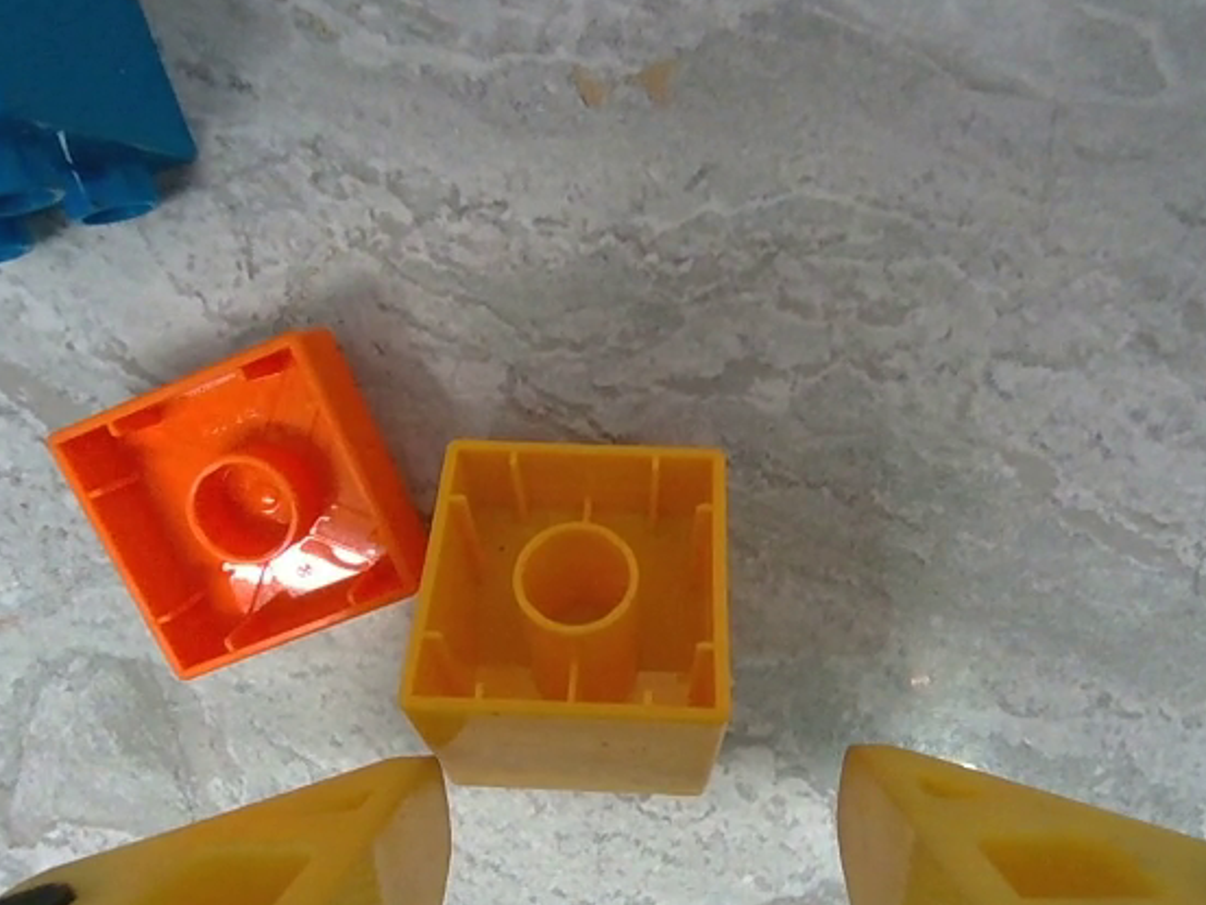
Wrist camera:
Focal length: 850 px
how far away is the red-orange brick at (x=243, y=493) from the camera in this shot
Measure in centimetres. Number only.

10.1

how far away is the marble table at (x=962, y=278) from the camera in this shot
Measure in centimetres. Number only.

10.0

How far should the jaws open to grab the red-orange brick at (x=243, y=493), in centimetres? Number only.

3.3

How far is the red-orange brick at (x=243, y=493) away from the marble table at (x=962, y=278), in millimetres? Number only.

89

